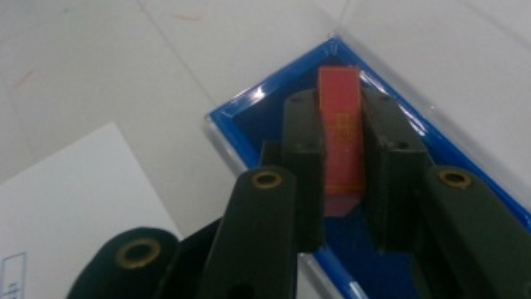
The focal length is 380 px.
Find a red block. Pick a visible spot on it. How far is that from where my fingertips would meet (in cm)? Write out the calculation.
Where the fingertips would meet: pixel (333, 121), depth ≈ 11.2 cm
Red block: pixel (339, 129), depth ≈ 9.4 cm
Ahead = object depth - fingertip depth = 9.4 - 11.2 = -1.8 cm
Right of the fingertips ≈ 0.0 cm
Down from the fingertips ≈ 0.1 cm
Straight-line distance = √(ahead² + right² + down²) = √((-1.8)² + 0.0² + 0.1²) = 1.8 cm
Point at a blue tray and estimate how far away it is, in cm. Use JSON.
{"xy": [239, 119], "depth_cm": 18.5}
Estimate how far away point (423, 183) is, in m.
0.072
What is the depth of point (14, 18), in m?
0.248
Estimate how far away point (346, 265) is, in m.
0.149
